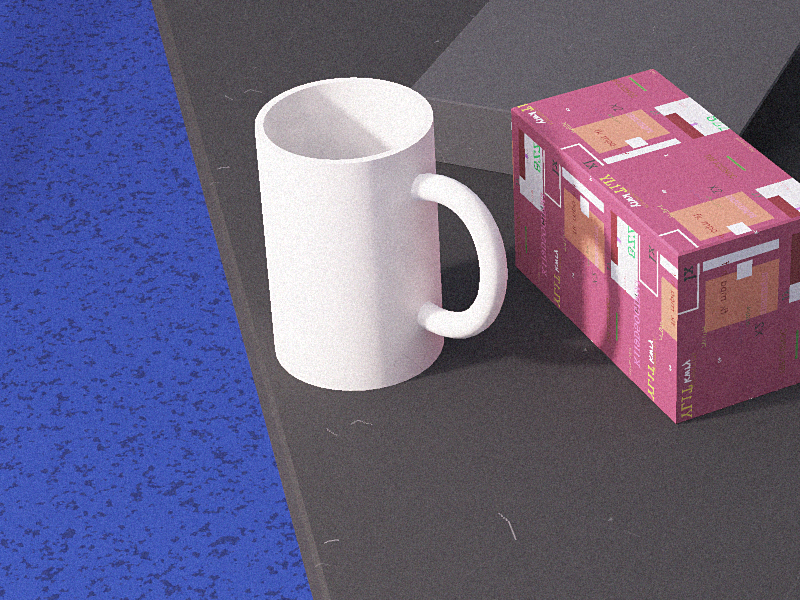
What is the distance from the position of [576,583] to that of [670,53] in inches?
12.98

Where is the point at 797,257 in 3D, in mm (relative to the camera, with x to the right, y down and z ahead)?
(144, -15, 911)

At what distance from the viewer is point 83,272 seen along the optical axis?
255.3 cm

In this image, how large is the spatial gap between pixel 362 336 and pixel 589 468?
0.331 ft

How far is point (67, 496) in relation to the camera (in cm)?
223.6

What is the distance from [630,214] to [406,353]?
0.104m

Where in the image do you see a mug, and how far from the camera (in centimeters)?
(363, 234), 91.7 centimeters

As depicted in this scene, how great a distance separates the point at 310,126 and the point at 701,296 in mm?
167

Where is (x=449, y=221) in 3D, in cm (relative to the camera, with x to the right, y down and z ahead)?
(2.1, -3.3, 105.4)

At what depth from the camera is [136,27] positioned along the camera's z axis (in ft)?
9.893

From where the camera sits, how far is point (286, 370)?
0.967m

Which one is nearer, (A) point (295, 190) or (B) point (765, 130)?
(A) point (295, 190)

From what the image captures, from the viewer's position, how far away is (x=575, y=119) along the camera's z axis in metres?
0.970

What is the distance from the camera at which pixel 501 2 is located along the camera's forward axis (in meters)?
1.154

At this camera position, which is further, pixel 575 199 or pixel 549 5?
pixel 549 5

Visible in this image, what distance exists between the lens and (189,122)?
116.0 cm

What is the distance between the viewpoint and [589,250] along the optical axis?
951mm

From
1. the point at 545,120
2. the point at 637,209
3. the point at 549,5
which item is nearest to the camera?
the point at 637,209
